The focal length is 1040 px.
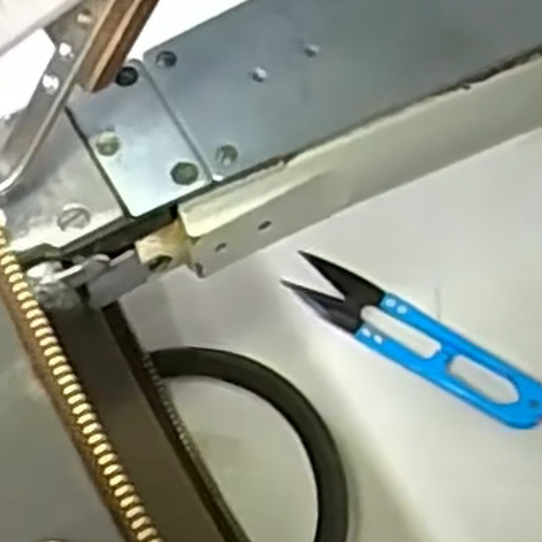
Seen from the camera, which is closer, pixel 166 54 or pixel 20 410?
pixel 20 410

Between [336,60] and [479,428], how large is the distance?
14.8cm

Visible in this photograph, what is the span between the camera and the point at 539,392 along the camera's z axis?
1.155ft

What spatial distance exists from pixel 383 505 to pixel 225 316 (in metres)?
0.088

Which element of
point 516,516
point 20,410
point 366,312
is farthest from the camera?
point 366,312

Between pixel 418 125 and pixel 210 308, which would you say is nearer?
pixel 418 125

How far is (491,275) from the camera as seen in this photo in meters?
0.379

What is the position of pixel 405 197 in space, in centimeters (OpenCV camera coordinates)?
(5.1, -2.8, 39.3)

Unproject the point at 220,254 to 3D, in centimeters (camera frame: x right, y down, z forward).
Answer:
(-1.3, -0.4, 26.9)

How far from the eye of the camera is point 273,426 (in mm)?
356

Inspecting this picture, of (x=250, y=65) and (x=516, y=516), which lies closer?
(x=250, y=65)

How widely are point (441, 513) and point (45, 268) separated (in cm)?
16.4

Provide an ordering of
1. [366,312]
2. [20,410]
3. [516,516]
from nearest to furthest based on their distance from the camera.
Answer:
[20,410] → [516,516] → [366,312]

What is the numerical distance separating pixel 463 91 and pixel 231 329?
0.490 feet

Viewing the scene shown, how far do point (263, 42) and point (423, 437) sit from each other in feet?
0.504

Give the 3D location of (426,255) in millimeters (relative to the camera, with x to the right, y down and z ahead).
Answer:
(58, -6, 384)

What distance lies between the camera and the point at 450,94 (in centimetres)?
26.2

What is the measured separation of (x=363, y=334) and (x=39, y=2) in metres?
0.251

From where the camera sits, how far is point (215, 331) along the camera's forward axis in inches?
14.97

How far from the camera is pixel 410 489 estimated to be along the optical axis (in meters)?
0.347

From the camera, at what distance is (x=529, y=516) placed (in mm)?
341

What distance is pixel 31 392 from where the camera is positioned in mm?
218

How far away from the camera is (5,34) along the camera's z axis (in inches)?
5.32
